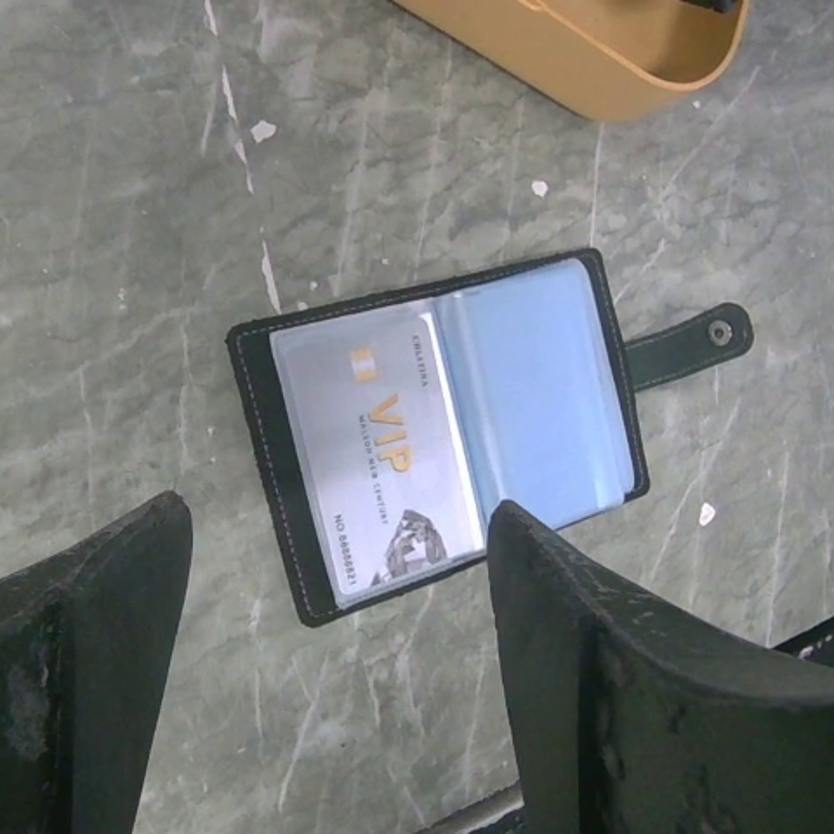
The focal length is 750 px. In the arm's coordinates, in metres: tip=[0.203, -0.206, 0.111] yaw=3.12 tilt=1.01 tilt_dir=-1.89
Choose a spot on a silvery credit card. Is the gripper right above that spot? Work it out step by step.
Silvery credit card: pixel (372, 417)
Going straight down, the gripper lands at: (213, 489)
Gap right in the picture ≈ 0.052 m
Gap up in the picture ≈ 0.025 m
Picture right, in the arm's axes = (cos(yaw), sin(yaw)) = (cos(3.12), sin(3.12)) = (-1.000, 0.022)
Picture up, in the arm's axes = (-sin(yaw), cos(yaw)) = (-0.022, -1.000)
Move = gap right × picture right + gap up × picture up = 0.052 × (-1.000, 0.022) + 0.025 × (-0.022, -1.000) = (-0.053, -0.024) m
Goal = tip + move = (0.203, -0.206) + (-0.053, -0.024) = (0.150, -0.230) m
Distance to move = √((-0.053)² + (-0.024)²) = 0.058 m
Lined up (within 0.02 m)? 0.058 ≥ 0.02, so no
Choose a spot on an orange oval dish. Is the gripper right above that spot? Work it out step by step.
Orange oval dish: pixel (612, 56)
Going straight down, the gripper lands at: (213, 489)
Gap right in the picture ≈ 0.124 m
Gap up in the picture ≈ 0.151 m
Picture right, in the arm's axes = (cos(yaw), sin(yaw)) = (cos(3.12), sin(3.12)) = (-1.000, 0.022)
Picture up, in the arm's axes = (-sin(yaw), cos(yaw)) = (-0.022, -1.000)
Move = gap right × picture right + gap up × picture up = 0.124 × (-1.000, 0.022) + 0.151 × (-0.022, -1.000) = (-0.127, -0.148) m
Goal = tip + move = (0.203, -0.206) + (-0.127, -0.148) = (0.076, -0.354) m
Distance to move = √((-0.127)² + (-0.148)²) = 0.195 m
Lined up (within 0.02 m)? 0.195 ≥ 0.02, so no
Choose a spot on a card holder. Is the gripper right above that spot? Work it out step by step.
Card holder: pixel (438, 395)
Going straight down, the gripper lands at: (213, 489)
Gap right in the picture ≈ 0.077 m
Gap up in the picture ≈ 0.034 m
Picture right, in the arm's axes = (cos(yaw), sin(yaw)) = (cos(3.12), sin(3.12)) = (-1.000, 0.022)
Picture up, in the arm's axes = (-sin(yaw), cos(yaw)) = (-0.022, -1.000)
Move = gap right × picture right + gap up × picture up = 0.077 × (-1.000, 0.022) + 0.034 × (-0.022, -1.000) = (-0.078, -0.032) m
Goal = tip + move = (0.203, -0.206) + (-0.078, -0.032) = (0.125, -0.238) m
Distance to move = √((-0.078)² + (-0.032)²) = 0.084 m
Lined up (within 0.02 m)? 0.084 ≥ 0.02, so no
